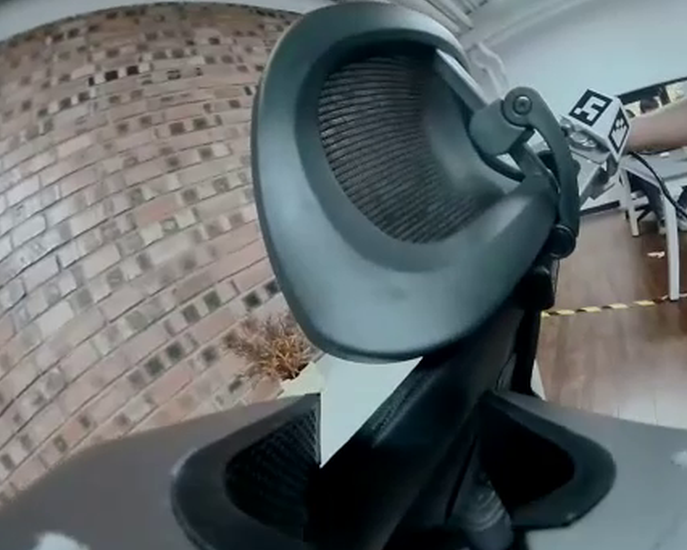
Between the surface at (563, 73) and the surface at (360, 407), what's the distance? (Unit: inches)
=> Somewhere around 138.7 inches.
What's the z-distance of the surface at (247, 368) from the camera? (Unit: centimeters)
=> About 69.4 centimeters.
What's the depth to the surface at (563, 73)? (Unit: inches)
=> The depth is 58.3 inches.
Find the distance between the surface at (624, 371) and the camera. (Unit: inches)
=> Depth: 23.4 inches.
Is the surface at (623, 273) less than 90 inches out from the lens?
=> yes
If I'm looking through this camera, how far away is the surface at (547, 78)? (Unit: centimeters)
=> Looks like 164.2 centimeters.
